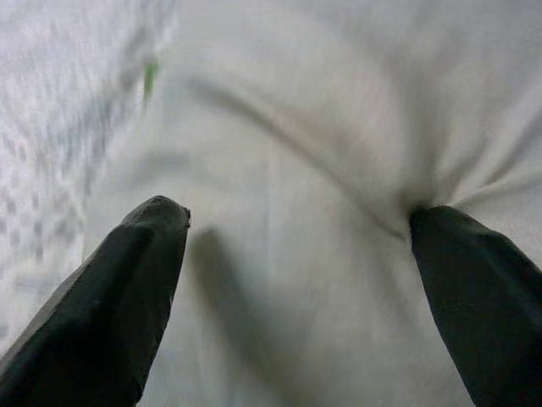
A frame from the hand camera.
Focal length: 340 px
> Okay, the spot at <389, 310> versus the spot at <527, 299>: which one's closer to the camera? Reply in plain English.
The spot at <527, 299>, by the look of it.
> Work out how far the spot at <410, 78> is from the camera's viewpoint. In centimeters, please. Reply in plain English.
The camera is 9.6 cm from the spot at <410, 78>.
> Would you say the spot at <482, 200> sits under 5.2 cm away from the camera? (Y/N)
N
